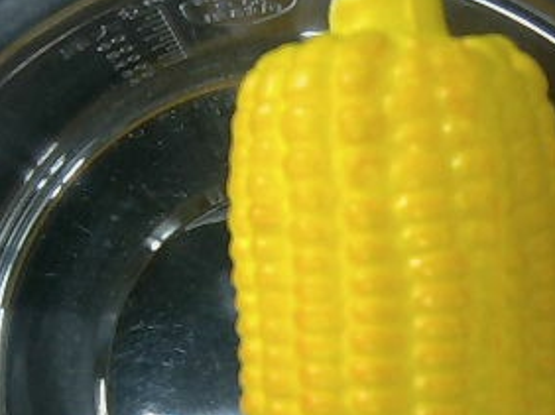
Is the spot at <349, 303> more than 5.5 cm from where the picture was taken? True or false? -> true
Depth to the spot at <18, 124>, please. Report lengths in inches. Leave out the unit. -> 9.1
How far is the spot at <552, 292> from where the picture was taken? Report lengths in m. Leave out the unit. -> 0.125
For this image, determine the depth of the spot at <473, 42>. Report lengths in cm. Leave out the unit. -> 12.6
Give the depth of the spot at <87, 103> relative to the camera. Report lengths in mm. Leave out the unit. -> 243
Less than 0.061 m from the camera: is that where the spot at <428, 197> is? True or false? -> false
